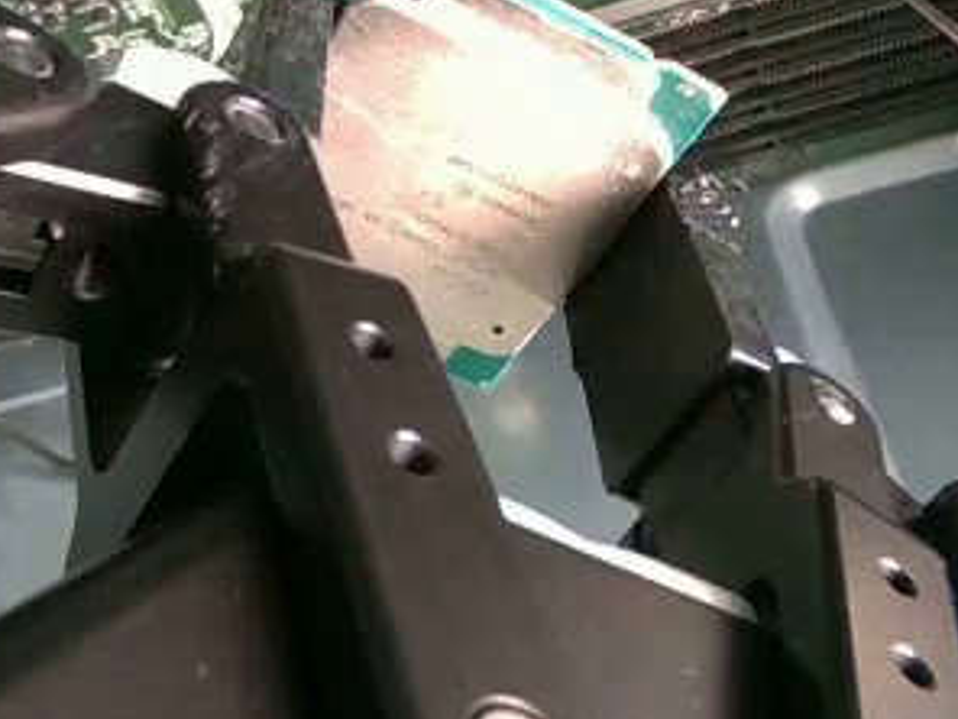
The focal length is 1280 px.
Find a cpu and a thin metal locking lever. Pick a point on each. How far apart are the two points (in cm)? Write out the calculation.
Cpu: pixel (480, 173), depth ≈ 14.6 cm
Thin metal locking lever: pixel (946, 24), depth ≈ 23.8 cm
Difference in the image plane ≈ 9.8 cm
Depth difference = 23.8 − 14.6 = 9.2 cm
Straight-line distance = √(difference in the image plane² + depth difference²) = √(9.8² + 9.2²) = 13.4 cm
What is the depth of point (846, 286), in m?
0.277
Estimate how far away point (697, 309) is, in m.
0.133
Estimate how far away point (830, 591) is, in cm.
9.2
